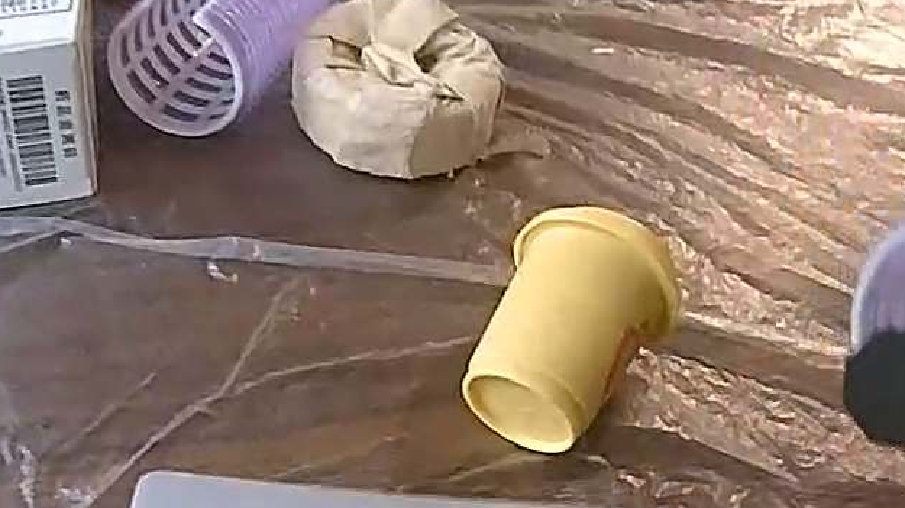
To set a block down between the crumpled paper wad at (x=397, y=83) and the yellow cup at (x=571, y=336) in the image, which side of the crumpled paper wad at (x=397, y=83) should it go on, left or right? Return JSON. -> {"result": "right"}
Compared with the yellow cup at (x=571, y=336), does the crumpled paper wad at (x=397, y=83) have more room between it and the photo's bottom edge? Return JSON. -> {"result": "yes"}
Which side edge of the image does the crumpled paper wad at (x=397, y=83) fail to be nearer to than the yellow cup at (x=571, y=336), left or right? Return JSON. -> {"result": "right"}
